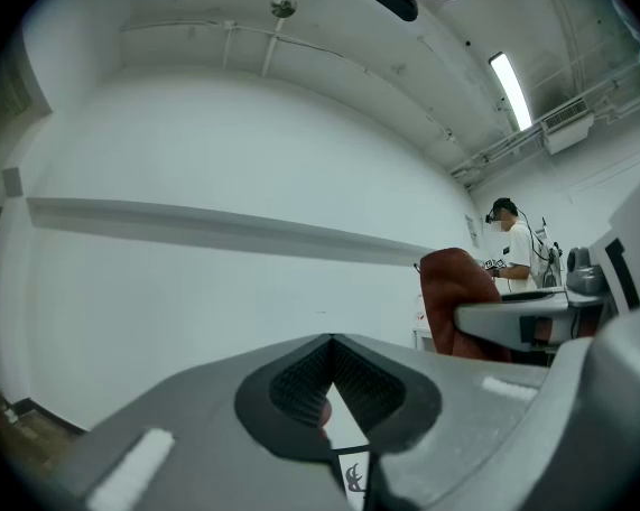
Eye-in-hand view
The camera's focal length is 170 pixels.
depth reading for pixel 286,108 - 107 cm
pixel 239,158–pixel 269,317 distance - 90 cm
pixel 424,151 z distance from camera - 189 cm
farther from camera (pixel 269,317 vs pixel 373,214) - pixel 373,214
